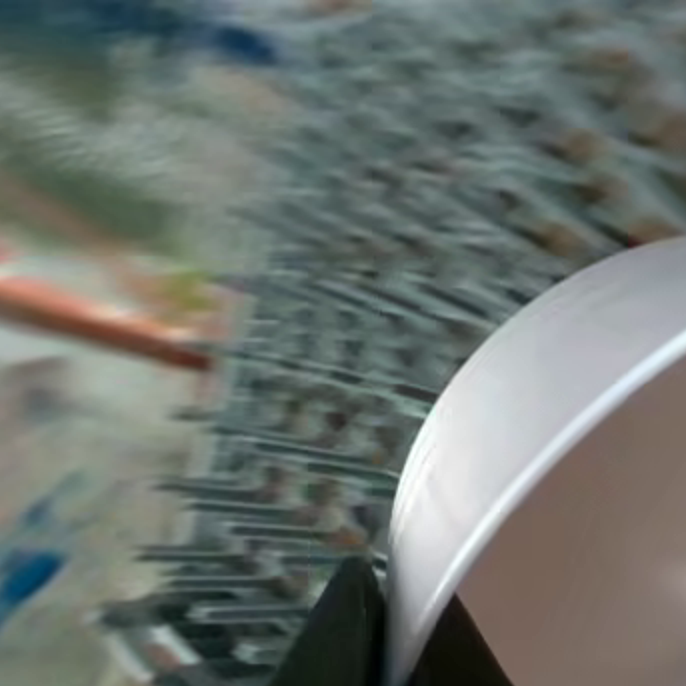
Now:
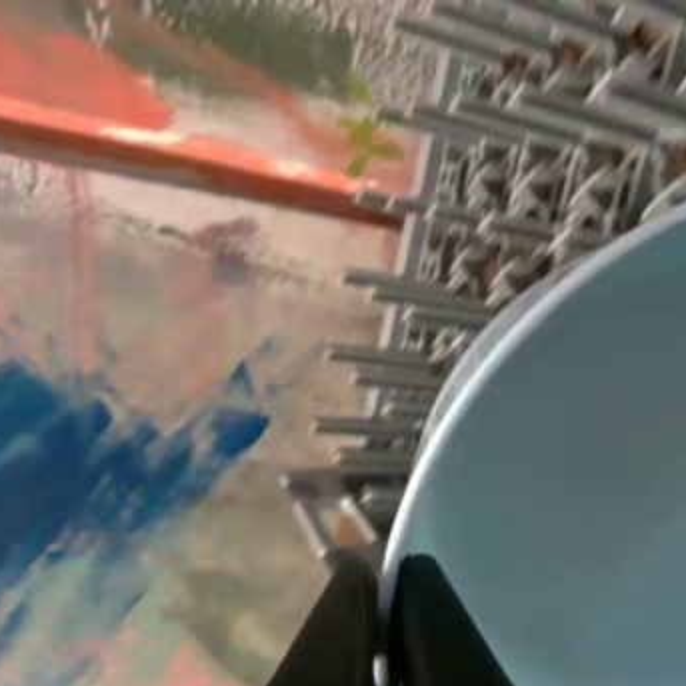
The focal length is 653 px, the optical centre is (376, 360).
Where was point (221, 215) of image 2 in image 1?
[32, 352]
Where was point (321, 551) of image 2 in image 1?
[144, 676]
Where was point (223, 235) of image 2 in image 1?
[32, 371]
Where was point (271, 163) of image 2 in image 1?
[88, 307]
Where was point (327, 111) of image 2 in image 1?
[150, 264]
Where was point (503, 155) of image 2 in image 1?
[315, 316]
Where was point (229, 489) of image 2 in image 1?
[9, 639]
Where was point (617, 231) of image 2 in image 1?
[408, 381]
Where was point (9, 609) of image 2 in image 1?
out of view
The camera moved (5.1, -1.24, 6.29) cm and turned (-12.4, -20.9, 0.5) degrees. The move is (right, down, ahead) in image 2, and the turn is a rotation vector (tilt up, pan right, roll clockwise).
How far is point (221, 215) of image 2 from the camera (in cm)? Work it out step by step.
Match in image 1: (32, 352)
Lens distortion: small
Without the rotation = (32, 352) rotated by (12.4, 20.9, -0.5) degrees = (293, 217)
Parallax in x = 293 − 221 = 72 px
Pixels from centre = 293 − 376 = -83 px
Depth = (focal length × move right − pixels from centre × move ahead) / parallax = (653 × 5.1 − (-83) × 6.29) / 72 = (3330.3 − (-522.07)) / 72 = 3852.37 / 72 = 53.5 cm
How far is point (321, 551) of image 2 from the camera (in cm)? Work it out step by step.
Match in image 1: (144, 676)
Lens distortion: small
Without the rotation = (144, 676) rotated by (12.4, 20.9, -0.5) degrees = (401, 504)
Parallax in x = 401 − 321 = 80 px
Pixels from centre = 401 − 376 = 25 px
Depth = (focal length × move right − pixels from centre × move ahead) / parallax = (653 × 5.1 − 25 × 6.29) / 80 = (3330.3 − 157.25) / 80 = 3173.05 / 80 = 39.7 cm
